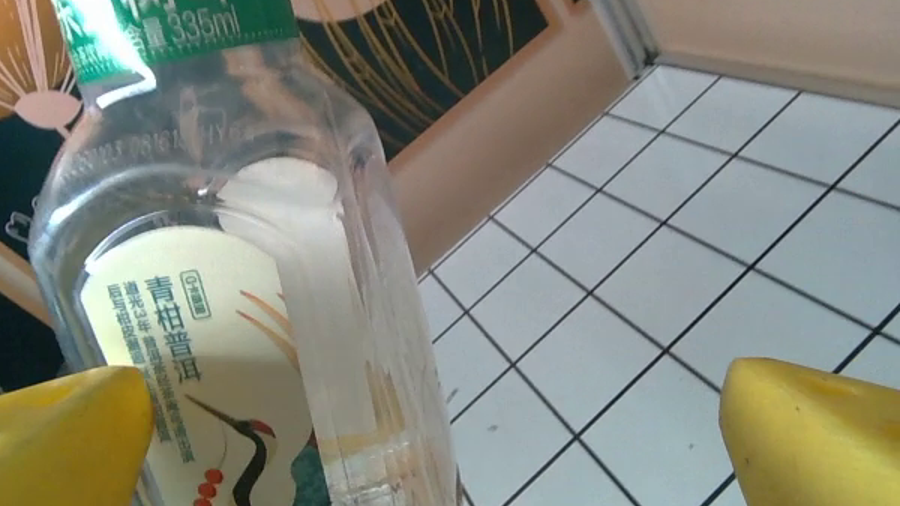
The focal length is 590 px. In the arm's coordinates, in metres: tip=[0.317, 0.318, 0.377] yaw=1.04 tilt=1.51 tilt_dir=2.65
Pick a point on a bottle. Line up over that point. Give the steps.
Bottle: at (210, 260)
Spot straight below the gripper: below the picture
Offset right in the picture ≈ -0.018 m
Offset up in the picture ≈ 0.008 m
Picture right, in the arm's axes = (cos(yaw), sin(yaw)) = (cos(1.04), sin(1.04)) = (0.506, 0.862)
Picture up, in the arm's axes = (-sin(yaw), cos(yaw)) = (-0.862, 0.506)
Move = offset right × picture right + offset up × picture up = -0.018 × (0.506, 0.862) + 0.008 × (-0.862, 0.506) = (-0.016, -0.011) m
Target = tip + move = (0.317, 0.318) + (-0.016, -0.011) = (0.301, 0.307) m
Length of the move = √((-0.016)² + (-0.011)²) = 0.019 m
Lined up to begin with (within 0.02 m)? 0.019 < 0.02, so yes
